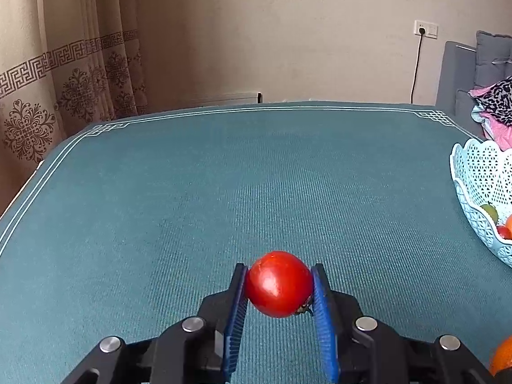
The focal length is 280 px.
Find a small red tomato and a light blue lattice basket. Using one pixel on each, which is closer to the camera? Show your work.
Small red tomato: at (279, 283), depth ≈ 10.7 cm
Light blue lattice basket: at (486, 173), depth ≈ 28.1 cm
Depths: 10.7 < 28.1
Closer to the camera: small red tomato
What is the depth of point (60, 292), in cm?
17.6
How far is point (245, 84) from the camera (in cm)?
132.9
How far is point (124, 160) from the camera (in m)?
0.333
